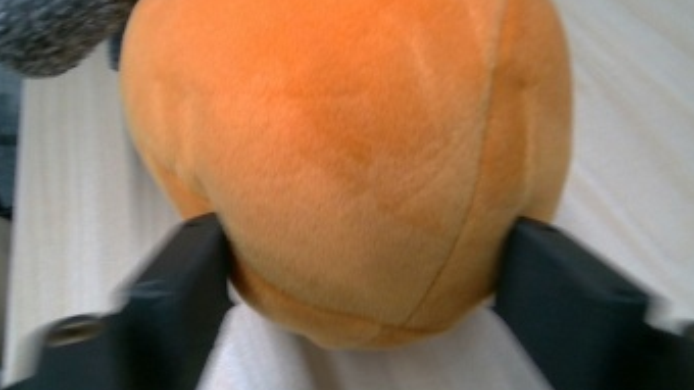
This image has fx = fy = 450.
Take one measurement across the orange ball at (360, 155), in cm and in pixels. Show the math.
Physical span ≈ 9.0 cm
Edges: (141, 155), (568, 155)
Span in pixels = 568 - 141 = 427 px
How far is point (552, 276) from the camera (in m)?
0.075
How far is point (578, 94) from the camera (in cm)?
20.4
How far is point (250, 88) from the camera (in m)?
0.088
